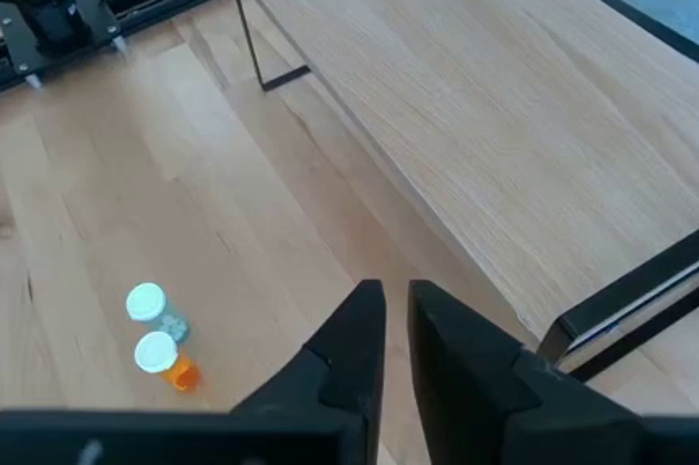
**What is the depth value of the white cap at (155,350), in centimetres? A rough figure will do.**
35 centimetres.

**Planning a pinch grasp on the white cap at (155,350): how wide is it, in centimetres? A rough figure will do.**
3 centimetres.

